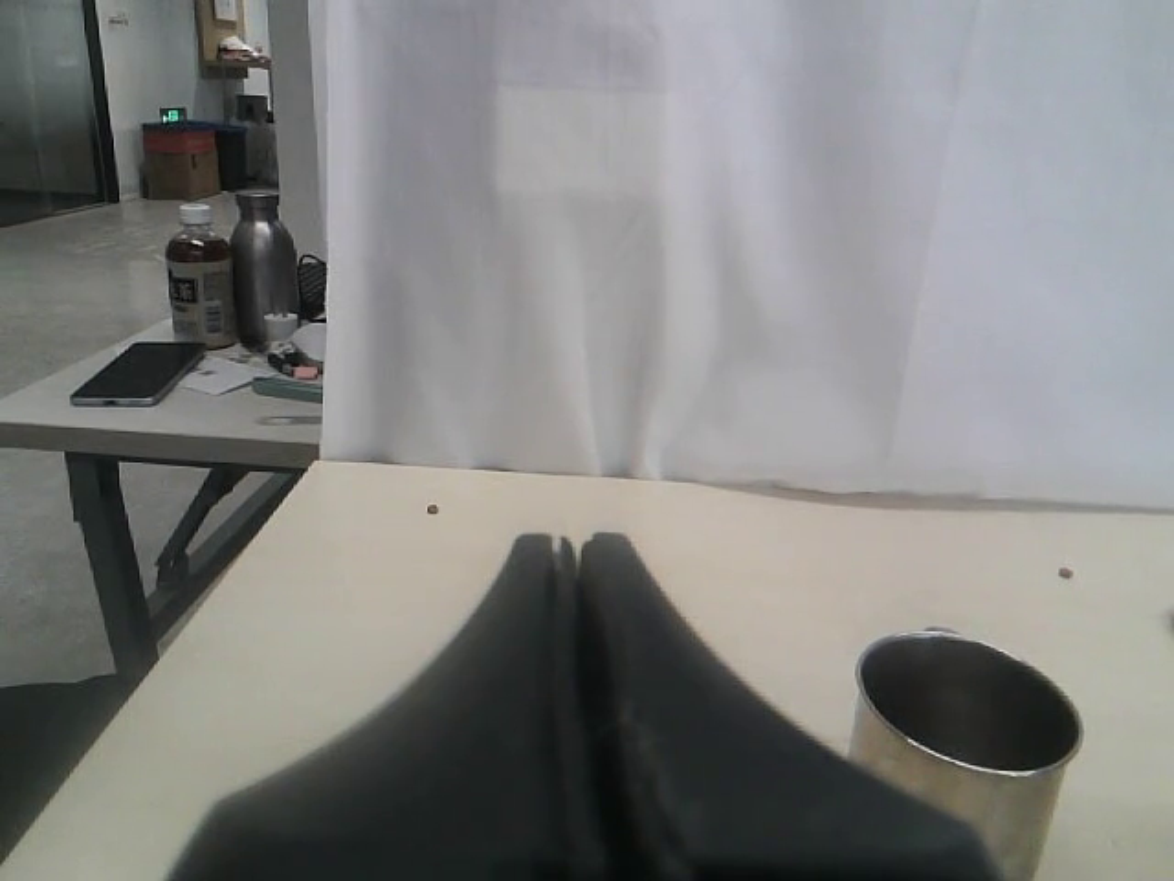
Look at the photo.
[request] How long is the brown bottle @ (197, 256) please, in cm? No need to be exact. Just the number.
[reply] 16
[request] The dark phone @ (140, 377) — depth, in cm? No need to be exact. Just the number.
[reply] 90
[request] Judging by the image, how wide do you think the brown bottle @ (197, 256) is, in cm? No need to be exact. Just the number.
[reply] 6
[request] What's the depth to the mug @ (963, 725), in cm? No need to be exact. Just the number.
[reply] 40
